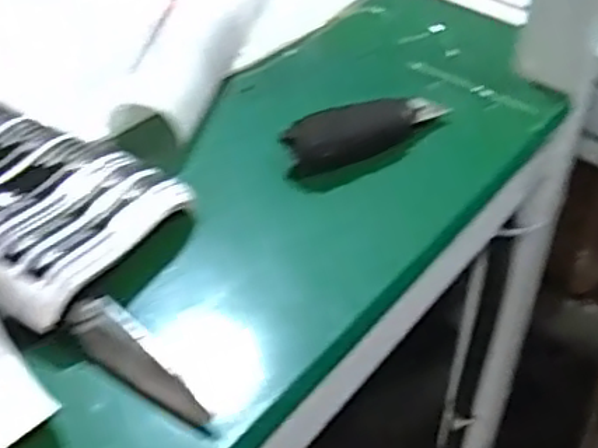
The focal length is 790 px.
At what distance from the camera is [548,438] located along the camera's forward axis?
105.5cm

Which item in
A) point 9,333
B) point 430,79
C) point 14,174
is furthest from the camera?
point 430,79

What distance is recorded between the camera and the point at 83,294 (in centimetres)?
33.2

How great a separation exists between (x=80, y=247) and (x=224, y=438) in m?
0.10

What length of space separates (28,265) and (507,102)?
275 mm

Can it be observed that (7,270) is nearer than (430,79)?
Yes

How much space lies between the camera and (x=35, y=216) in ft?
1.14

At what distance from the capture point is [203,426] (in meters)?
0.30

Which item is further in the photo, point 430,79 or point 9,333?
point 430,79

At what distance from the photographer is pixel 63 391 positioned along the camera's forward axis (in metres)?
0.31

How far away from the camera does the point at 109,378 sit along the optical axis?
1.026ft

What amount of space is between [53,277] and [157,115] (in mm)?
119

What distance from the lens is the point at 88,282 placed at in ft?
1.09

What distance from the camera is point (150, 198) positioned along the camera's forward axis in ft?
1.20

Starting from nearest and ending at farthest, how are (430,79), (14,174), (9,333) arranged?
(9,333) → (14,174) → (430,79)

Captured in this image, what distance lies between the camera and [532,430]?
3.477 ft

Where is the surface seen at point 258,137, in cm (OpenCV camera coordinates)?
(-2.2, -4.8, 44.0)

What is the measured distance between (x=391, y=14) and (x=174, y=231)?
9.20 inches

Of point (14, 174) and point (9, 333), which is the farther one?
point (14, 174)

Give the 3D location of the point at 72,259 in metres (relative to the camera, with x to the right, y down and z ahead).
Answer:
(-0.093, 0.014, 0.333)

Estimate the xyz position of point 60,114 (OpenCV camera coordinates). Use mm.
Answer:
(-122, -57, 416)

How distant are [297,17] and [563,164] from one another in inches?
8.02

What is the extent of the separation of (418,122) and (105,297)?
195 mm
